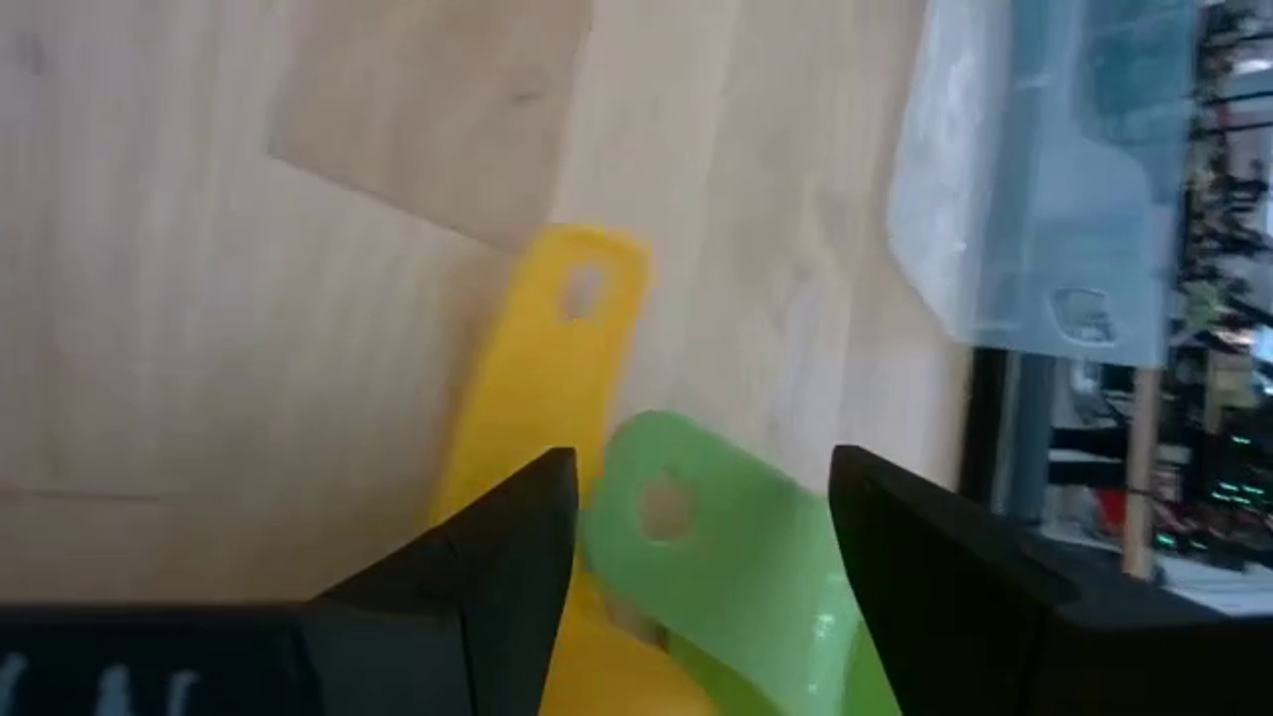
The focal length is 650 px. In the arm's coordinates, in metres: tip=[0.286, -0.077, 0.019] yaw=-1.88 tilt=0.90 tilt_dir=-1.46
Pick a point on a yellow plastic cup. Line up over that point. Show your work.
Yellow plastic cup: pixel (534, 388)
Where the gripper would land: (579, 452)
Error right in the picture ≈ -0.012 m
Error up in the picture ≈ 0.013 m
Picture right, in the arm's axes = (cos(yaw), sin(yaw)) = (cos(-1.88), sin(-1.88)) = (-0.304, -0.953)
Picture up, in the arm's axes = (-sin(yaw), cos(yaw)) = (0.953, -0.304)
Move = error right × picture right + error up × picture up = -0.012 × (-0.304, -0.953) + 0.013 × (0.953, -0.304) = (0.016, 0.007) m
Goal = tip + move = (0.286, -0.077) + (0.016, 0.007) = (0.302, -0.070) m
Length of the move = √(0.016² + 0.007²) = 0.017 m
Lined up already (within 0.02 m)? 0.017 < 0.02, so yes
